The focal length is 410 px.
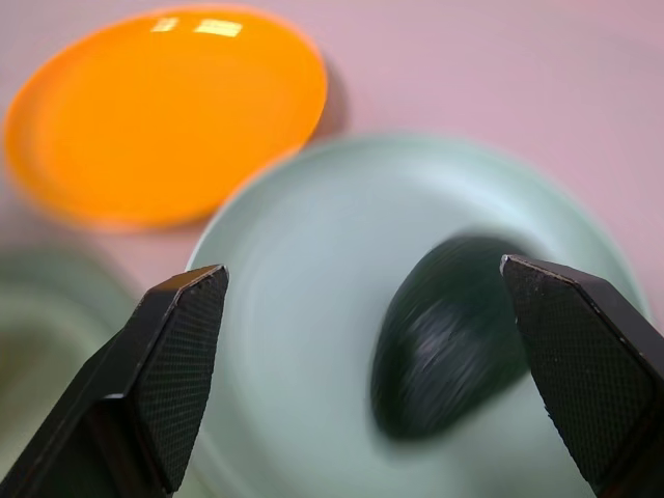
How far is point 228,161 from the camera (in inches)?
9.56

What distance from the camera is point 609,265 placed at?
0.587 ft

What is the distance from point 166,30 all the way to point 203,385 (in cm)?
32.1

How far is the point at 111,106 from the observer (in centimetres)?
28.1

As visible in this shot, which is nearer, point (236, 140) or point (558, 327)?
point (558, 327)

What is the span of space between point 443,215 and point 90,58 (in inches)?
10.98

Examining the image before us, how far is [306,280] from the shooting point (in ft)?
0.648

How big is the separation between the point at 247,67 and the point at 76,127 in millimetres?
122

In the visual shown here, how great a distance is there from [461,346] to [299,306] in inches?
2.99

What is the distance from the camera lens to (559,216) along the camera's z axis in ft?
0.660

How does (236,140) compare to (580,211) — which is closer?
(580,211)

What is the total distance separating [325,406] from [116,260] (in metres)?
0.130

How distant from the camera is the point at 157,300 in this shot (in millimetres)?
74

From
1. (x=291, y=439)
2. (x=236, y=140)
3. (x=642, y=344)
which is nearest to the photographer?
(x=642, y=344)

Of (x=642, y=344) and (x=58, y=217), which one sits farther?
(x=58, y=217)

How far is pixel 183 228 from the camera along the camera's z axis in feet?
0.719

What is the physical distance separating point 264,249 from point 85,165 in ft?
0.445

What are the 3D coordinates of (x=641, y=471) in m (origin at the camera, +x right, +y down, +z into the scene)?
(0.048, 0.034, 0.062)

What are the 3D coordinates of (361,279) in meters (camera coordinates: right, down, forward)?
(0.017, 0.015, 0.196)

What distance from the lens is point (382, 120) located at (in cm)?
25.8

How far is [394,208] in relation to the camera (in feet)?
0.715

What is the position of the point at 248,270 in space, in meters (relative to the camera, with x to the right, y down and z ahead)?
(-0.038, 0.010, 0.198)

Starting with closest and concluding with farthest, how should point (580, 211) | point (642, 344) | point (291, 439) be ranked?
point (642, 344), point (291, 439), point (580, 211)
